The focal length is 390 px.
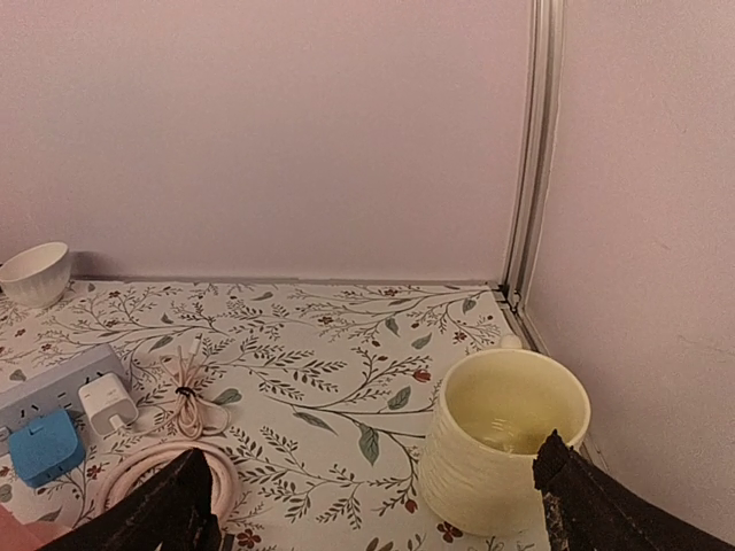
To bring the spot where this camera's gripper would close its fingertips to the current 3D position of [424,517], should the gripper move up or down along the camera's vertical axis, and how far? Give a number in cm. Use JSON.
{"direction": "down", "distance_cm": 10.5}

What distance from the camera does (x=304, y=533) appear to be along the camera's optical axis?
0.21 metres

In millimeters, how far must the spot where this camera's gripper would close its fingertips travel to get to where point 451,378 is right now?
140

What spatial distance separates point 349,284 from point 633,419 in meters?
0.36

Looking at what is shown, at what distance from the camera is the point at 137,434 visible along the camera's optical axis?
263mm

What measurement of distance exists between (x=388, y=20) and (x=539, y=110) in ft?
0.66

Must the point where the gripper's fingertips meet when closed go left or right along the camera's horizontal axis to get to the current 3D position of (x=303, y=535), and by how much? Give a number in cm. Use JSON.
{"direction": "left", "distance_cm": 4.2}

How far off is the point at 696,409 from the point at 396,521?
0.21m

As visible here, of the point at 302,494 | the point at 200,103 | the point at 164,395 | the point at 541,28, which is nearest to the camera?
the point at 302,494

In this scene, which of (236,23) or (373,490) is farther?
(236,23)

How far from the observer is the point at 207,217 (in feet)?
1.59

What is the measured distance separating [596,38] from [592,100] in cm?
6.5

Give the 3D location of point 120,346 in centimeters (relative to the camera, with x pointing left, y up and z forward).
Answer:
(26.9, -7.8, 35.9)

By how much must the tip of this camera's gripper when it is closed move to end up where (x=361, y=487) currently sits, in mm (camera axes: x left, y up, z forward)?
(7, -93, 146)

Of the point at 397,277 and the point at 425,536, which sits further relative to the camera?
the point at 397,277

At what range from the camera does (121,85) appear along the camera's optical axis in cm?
39.7

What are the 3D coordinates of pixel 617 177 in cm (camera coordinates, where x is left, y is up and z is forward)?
(-22.0, 8.5, 29.3)

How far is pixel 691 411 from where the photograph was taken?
19.2cm

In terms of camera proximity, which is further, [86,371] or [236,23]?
[236,23]

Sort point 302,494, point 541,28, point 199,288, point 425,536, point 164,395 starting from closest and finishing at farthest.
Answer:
point 425,536
point 302,494
point 164,395
point 541,28
point 199,288

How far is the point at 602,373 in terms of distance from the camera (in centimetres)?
31.5

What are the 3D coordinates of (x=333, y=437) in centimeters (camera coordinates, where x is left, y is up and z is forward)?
(2.7, -12.4, 27.8)

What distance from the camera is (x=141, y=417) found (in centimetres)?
28.0

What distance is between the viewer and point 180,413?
0.28 m

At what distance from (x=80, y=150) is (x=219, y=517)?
0.51 meters

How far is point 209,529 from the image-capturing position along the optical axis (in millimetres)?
89
